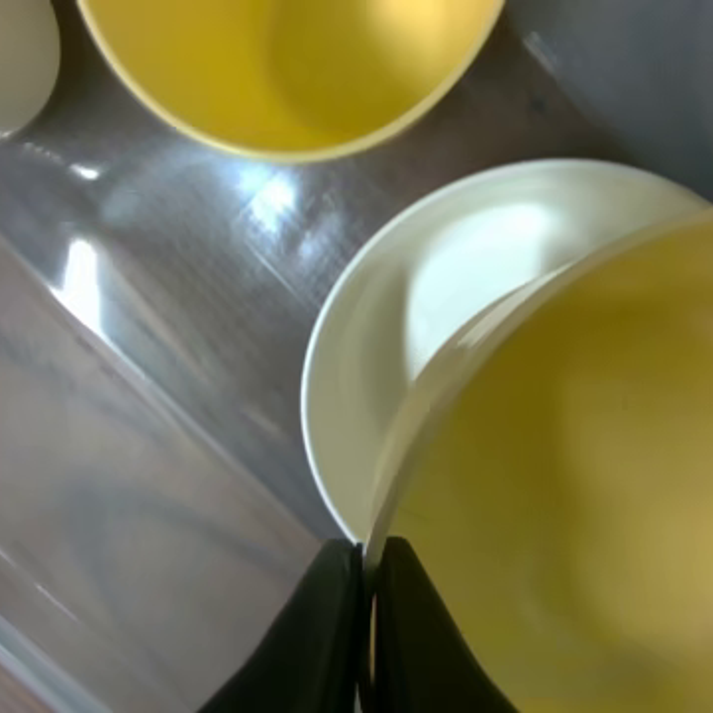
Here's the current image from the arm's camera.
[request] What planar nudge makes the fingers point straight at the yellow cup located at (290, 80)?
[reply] Left: 2.1 centimeters / up: 6.6 centimeters
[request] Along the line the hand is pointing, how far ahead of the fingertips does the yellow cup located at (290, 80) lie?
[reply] Roughly 13.2 centimeters
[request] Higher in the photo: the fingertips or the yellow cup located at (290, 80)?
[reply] The yellow cup located at (290, 80)
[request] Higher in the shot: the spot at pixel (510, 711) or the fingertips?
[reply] The fingertips
